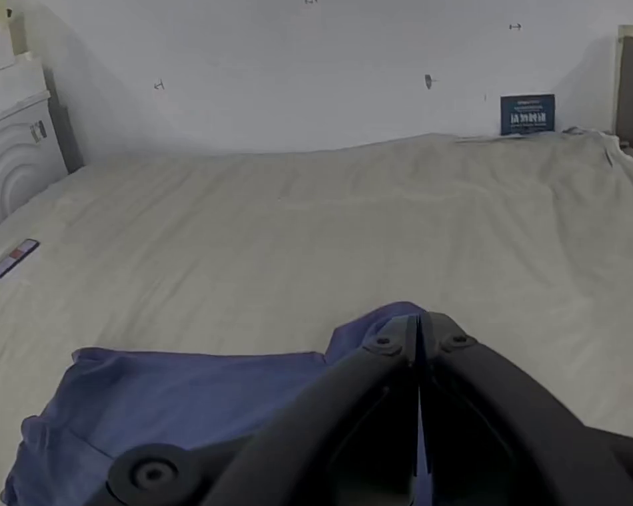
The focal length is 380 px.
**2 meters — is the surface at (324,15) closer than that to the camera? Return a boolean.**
true

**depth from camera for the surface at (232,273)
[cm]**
about 68.9 centimeters

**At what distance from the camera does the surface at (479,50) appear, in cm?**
about 90.8 centimeters

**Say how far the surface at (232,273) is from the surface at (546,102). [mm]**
about 1003 millimeters

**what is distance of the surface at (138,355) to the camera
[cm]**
about 55.8 centimeters

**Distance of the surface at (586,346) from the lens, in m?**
about 0.385 meters

